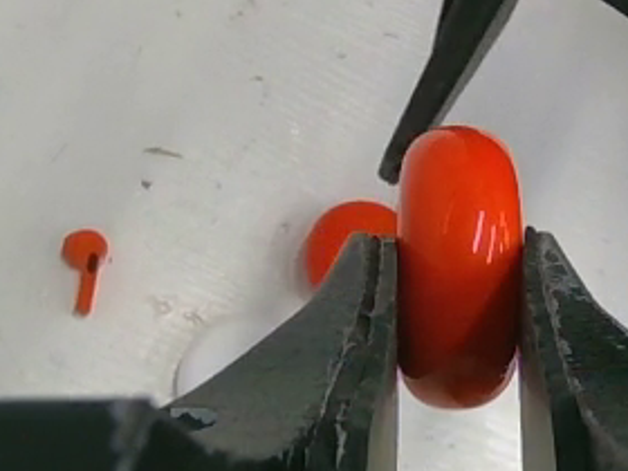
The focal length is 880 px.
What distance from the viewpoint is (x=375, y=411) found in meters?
0.091

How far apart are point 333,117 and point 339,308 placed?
0.312 metres

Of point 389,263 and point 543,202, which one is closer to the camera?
point 389,263

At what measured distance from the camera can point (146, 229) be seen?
1.246 ft

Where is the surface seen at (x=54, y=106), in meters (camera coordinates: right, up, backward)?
(-0.107, 0.055, -0.390)

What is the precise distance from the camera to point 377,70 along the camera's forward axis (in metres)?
0.428

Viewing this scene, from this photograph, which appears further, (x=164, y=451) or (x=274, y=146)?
(x=274, y=146)

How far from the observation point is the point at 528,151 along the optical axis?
430 mm

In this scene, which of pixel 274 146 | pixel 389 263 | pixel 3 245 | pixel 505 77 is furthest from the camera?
pixel 505 77

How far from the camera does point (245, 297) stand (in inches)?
14.91

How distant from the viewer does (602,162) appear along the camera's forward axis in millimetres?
437

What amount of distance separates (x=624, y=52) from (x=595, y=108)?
45mm

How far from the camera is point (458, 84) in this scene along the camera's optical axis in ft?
0.614

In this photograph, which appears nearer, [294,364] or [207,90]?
[294,364]

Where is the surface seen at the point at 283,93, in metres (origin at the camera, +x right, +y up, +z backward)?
(-0.013, 0.067, -0.414)

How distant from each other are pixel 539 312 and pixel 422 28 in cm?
35.8

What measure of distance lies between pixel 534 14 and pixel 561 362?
0.406 m

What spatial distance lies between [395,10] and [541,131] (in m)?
0.097

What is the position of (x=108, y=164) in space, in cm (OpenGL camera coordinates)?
(-8.4, 3.1, -38.6)

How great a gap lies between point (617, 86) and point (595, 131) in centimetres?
3.4

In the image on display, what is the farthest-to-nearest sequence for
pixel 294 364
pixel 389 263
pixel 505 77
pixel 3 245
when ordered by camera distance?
pixel 505 77 > pixel 3 245 > pixel 389 263 > pixel 294 364

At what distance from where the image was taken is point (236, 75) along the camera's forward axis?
1.352ft

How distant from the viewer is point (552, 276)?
0.383 ft
